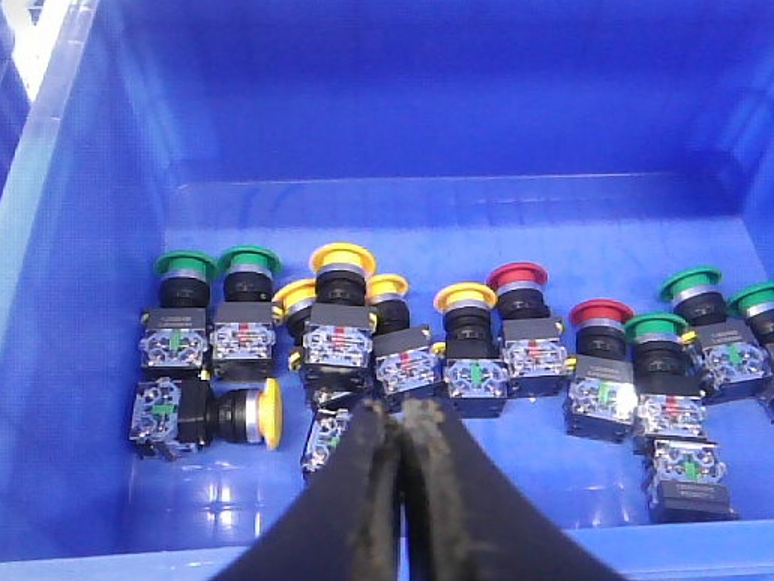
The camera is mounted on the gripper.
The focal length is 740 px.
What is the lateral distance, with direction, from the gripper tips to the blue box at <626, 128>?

159 mm right

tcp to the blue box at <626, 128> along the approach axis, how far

407 mm

